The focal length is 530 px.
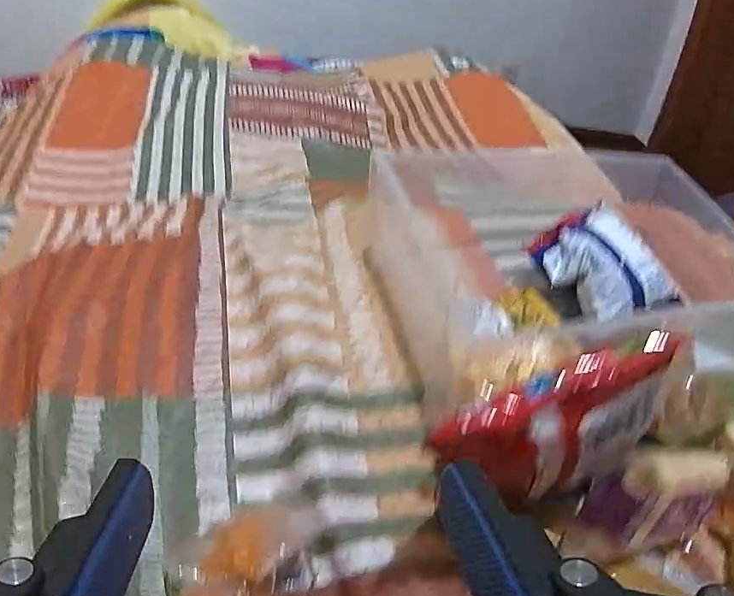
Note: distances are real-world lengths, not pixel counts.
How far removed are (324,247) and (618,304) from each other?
198mm

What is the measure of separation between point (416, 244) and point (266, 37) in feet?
4.803

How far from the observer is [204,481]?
0.239m

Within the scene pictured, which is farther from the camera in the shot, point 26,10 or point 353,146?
point 26,10

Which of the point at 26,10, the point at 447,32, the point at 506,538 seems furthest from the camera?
the point at 447,32

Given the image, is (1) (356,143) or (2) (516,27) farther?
(2) (516,27)

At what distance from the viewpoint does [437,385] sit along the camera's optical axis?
25.4 cm

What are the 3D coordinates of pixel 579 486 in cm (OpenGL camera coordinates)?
(7.8, -6.5, -16.8)

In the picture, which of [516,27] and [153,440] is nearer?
[153,440]

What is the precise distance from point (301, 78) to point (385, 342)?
553 millimetres

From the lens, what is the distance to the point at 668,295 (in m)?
0.291

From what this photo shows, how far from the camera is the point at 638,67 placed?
6.421 ft

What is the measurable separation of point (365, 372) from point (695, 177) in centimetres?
222.4

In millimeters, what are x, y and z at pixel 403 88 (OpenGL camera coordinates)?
(59, 306, -727)

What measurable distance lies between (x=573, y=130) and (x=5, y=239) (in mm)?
2205

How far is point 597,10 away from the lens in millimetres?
1708

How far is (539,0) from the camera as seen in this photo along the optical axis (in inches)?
64.08

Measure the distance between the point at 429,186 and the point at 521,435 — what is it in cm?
22.5

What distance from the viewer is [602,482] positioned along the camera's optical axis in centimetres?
16.4

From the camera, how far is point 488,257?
0.367 metres

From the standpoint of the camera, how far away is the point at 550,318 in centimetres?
29.0

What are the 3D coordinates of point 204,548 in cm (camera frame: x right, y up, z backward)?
(-5.7, -9.1, -16.9)

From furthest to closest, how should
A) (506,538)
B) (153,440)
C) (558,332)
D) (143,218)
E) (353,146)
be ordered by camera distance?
(353,146)
(143,218)
(153,440)
(558,332)
(506,538)
